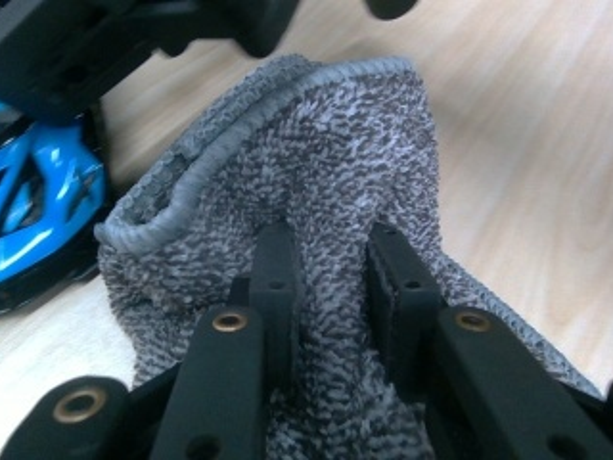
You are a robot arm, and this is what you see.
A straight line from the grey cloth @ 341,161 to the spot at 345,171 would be 0.1 inches long.
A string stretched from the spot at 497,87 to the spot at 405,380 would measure 6.8 inches.
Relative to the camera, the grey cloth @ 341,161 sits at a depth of 3.6 inches.
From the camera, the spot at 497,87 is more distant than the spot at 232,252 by 4.4 inches.
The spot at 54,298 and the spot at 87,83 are 2.3 inches apart.
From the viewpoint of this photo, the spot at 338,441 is 2.9 inches away.
